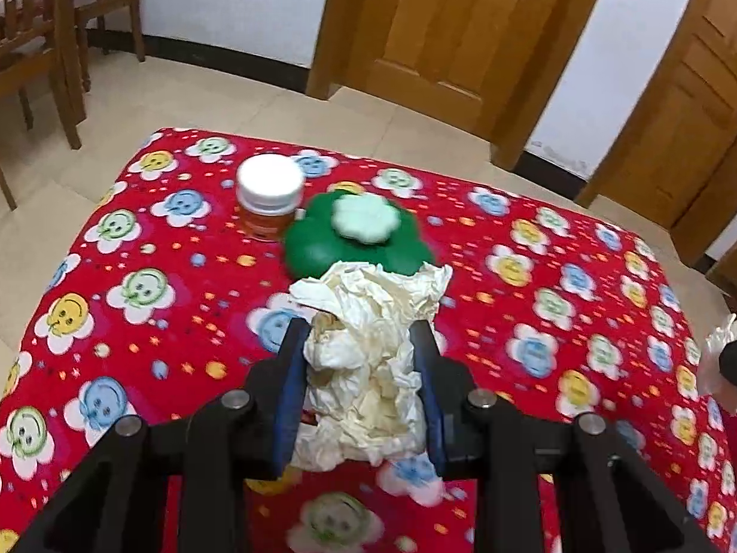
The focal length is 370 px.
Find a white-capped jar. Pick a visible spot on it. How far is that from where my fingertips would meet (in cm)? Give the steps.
Where the fingertips would meet: at (363, 331), depth ~ 13.1 cm
White-capped jar: at (270, 181), depth ~ 21.3 cm
Ahead = object depth - fingertip depth = 21.3 - 13.1 = 8.2 cm
Right of the fingertips ~ -5.5 cm
Down from the fingertips ~ -6.7 cm
Straight-line distance = sqrt(ahead**2 + right**2 + down**2) = sqrt(8.2**2 + (-5.5)**2 + (-6.7)**2) = 11.9 cm
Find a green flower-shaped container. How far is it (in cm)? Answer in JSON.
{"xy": [313, 246], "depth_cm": 20.9}
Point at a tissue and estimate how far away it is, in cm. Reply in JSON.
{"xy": [363, 400], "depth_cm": 9.9}
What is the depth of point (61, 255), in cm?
73.6
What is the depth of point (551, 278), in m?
0.27
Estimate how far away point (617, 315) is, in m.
0.26
